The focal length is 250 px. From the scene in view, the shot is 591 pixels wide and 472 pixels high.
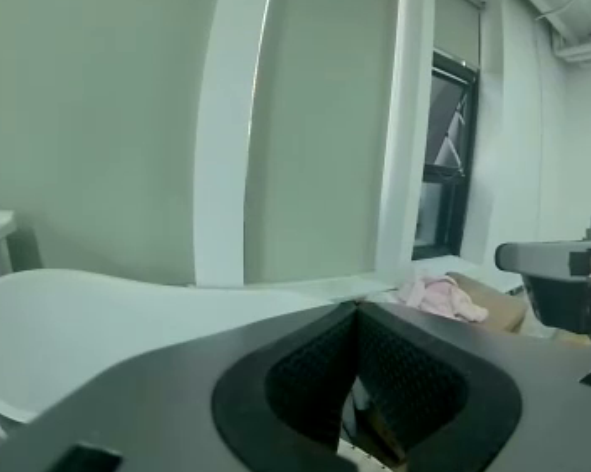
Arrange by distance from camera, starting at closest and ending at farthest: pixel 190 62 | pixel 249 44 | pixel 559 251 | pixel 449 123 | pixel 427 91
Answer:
pixel 559 251 → pixel 249 44 → pixel 190 62 → pixel 427 91 → pixel 449 123

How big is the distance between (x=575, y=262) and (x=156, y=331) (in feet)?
4.28

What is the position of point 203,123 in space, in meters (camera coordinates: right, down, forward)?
(-0.386, -0.436, 0.959)

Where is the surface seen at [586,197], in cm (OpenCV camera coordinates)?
(328.3, -25.5, 170.3)

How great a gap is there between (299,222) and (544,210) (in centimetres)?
268.0

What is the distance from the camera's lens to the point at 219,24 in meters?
0.84

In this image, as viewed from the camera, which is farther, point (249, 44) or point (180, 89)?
point (180, 89)

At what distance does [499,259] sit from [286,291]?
3.576 ft

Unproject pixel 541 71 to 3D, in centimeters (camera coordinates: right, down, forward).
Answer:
(240.6, -156.3, 139.9)

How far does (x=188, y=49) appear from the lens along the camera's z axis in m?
0.96

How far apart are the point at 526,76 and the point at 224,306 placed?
2.90 metres

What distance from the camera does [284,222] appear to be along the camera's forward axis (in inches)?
53.22

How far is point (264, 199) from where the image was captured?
1.28 m

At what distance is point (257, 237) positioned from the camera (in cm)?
133.7

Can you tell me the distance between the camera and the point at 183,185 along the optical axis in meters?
1.15

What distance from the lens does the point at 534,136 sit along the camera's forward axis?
1575 millimetres

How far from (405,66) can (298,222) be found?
112.9 cm

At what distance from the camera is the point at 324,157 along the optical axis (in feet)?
4.27

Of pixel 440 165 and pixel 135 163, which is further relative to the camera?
pixel 440 165

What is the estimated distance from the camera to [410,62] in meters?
1.14

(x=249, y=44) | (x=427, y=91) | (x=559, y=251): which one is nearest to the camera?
(x=559, y=251)

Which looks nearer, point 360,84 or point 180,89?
point 180,89

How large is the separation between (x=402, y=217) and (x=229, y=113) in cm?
106.4
